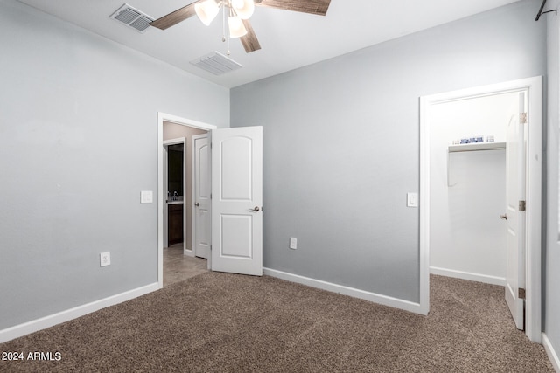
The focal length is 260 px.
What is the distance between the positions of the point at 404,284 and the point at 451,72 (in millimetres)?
2044

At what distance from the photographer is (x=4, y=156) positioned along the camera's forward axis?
2.06m

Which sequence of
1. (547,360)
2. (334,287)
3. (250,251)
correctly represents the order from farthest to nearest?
1. (250,251)
2. (334,287)
3. (547,360)

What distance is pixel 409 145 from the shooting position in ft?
8.45

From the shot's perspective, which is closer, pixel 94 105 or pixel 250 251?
pixel 94 105

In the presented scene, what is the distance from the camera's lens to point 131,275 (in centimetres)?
287

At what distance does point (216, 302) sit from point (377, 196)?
202 cm

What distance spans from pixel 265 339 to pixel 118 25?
3053 millimetres

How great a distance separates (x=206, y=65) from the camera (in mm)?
3211

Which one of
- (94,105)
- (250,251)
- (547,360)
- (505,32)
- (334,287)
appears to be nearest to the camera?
(547,360)

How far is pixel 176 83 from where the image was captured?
3305 mm

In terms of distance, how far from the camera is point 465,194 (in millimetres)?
3457

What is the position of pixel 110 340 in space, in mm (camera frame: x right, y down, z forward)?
(-1329, 1209, 2068)

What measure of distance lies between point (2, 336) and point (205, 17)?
111 inches

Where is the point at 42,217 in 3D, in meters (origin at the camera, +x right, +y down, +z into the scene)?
(-2.02, 0.26, 2.24)

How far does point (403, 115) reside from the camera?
2.61m

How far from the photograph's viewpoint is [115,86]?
273 centimetres

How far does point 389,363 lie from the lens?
5.89 feet

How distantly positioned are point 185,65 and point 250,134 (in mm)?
1142

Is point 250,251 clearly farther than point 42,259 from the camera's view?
Yes

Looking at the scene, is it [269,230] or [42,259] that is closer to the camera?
[42,259]

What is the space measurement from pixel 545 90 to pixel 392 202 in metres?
1.42

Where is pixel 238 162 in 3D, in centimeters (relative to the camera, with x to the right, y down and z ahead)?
(-58, -34, 367)
